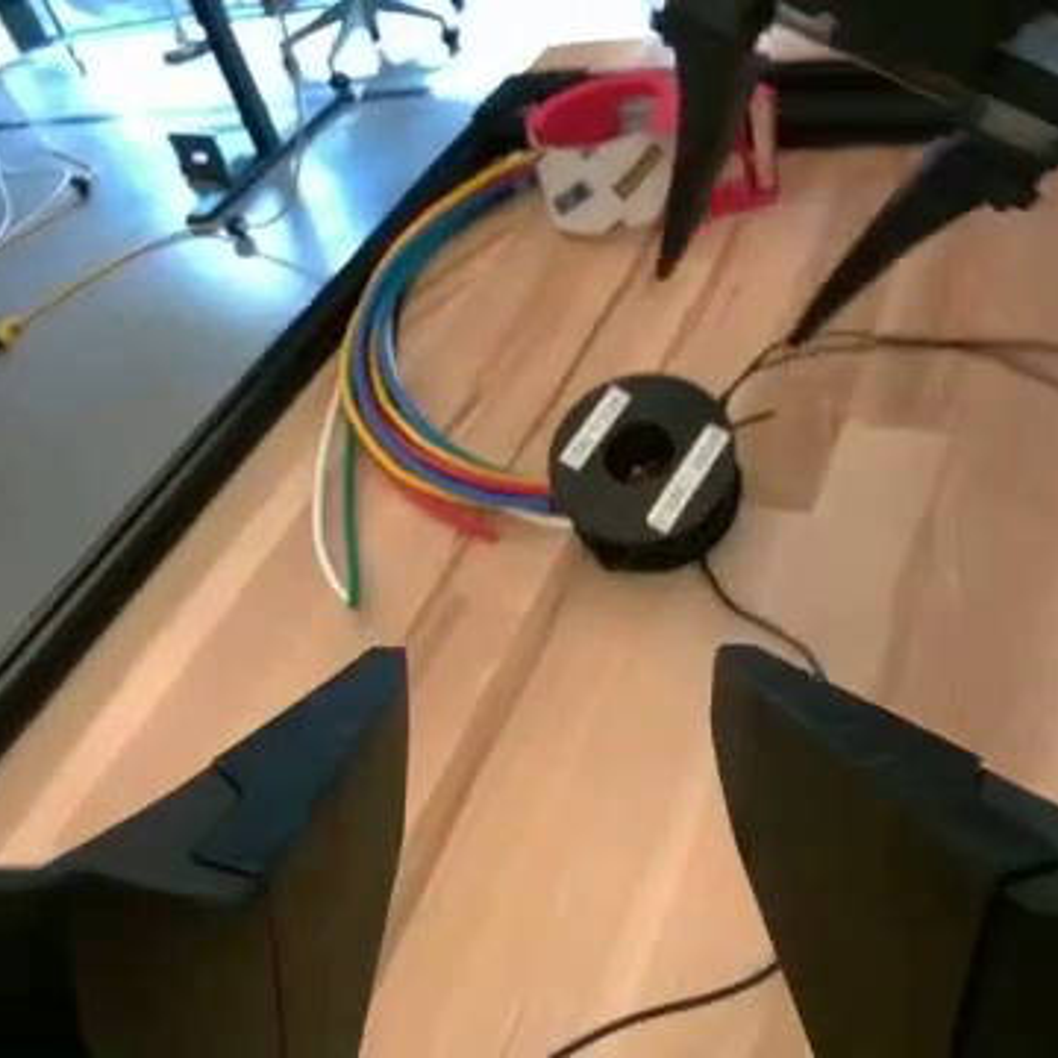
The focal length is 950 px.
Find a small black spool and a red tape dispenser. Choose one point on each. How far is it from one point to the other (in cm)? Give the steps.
Small black spool: at (645, 468), depth ≈ 35.8 cm
Red tape dispenser: at (601, 130), depth ≈ 54.0 cm
Difference in the image plane ≈ 20.6 cm
Depth difference = 54.0 - 35.8 = 18.2 cm
Distance = √(difference in the image plane² + depth difference²) = √(20.6² + 18.2²) = 27.5 cm
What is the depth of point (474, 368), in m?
0.484
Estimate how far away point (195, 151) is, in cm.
305.1
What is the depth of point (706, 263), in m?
0.491
